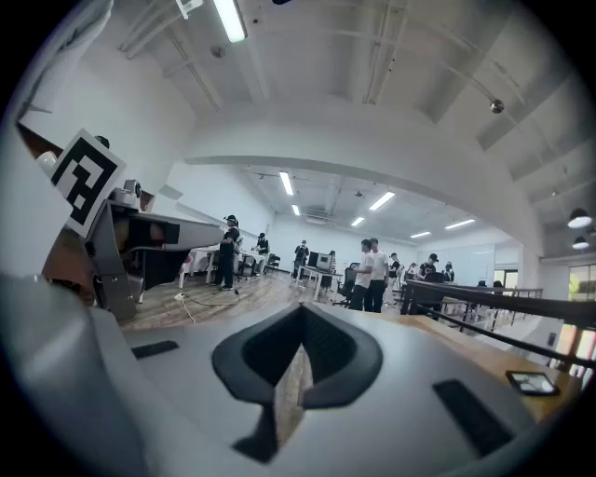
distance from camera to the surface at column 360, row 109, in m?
1.564
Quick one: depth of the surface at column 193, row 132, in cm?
183.0
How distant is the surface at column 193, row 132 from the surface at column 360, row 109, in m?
2.810
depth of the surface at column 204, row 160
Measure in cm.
183.7
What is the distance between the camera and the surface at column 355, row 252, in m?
4.960
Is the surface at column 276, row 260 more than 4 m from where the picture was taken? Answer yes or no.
Yes
